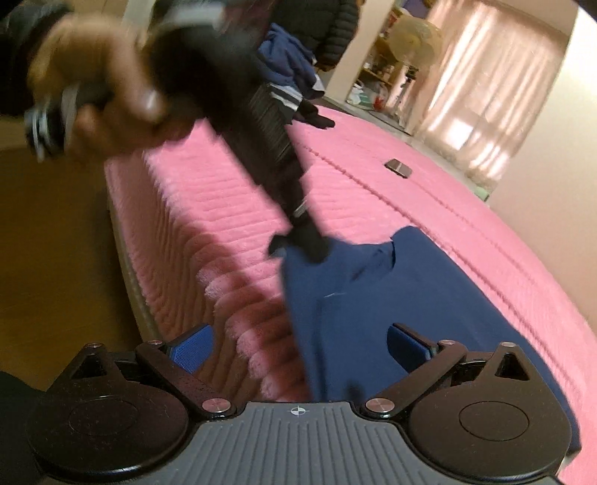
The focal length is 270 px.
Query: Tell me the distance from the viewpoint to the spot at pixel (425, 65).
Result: 161.6 cm.
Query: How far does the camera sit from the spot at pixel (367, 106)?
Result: 210.4 cm.
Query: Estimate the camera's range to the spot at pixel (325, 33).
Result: 107.4 cm.
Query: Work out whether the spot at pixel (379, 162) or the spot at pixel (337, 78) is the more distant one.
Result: The spot at pixel (337, 78).
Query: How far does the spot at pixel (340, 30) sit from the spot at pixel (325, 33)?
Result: 7.8 cm.
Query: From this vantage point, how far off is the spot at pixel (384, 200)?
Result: 46.7 cm.
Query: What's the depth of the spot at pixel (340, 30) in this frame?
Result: 105.8 cm.
